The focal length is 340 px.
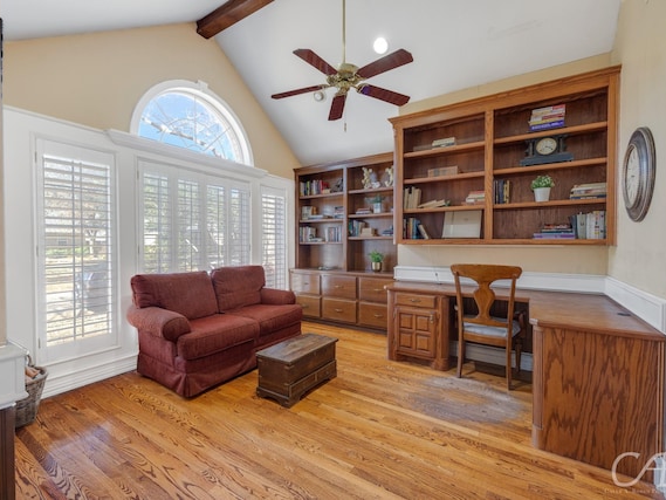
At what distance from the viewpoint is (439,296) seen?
3167 millimetres

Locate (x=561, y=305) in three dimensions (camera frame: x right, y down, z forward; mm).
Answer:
(1669, 403, 2553)

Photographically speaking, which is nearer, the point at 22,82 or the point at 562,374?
the point at 562,374

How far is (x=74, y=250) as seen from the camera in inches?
106

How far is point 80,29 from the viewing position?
107 inches

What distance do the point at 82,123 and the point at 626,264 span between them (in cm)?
434

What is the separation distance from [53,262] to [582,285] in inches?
175

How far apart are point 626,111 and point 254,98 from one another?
4004 mm

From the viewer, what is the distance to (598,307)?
2.44 meters

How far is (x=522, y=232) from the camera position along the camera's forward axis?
11.2 feet

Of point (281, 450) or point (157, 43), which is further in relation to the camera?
point (157, 43)

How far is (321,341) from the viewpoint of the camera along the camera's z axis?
2.92 metres

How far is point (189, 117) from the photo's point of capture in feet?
12.6

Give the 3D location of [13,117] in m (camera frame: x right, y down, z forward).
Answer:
(-2.34, -0.97, 2.36)

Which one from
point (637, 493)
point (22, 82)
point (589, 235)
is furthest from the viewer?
point (589, 235)

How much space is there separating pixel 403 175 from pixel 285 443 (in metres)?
2.84

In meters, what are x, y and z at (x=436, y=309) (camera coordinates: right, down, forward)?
(0.95, 0.56, 3.19)

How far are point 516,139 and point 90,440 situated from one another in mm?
4024

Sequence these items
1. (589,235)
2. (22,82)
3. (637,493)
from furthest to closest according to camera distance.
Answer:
1. (589,235)
2. (22,82)
3. (637,493)

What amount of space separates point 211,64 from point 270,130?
46.0 inches

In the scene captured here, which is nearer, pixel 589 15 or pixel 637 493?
pixel 637 493

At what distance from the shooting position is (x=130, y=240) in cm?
311

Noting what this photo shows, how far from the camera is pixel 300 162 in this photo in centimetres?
541
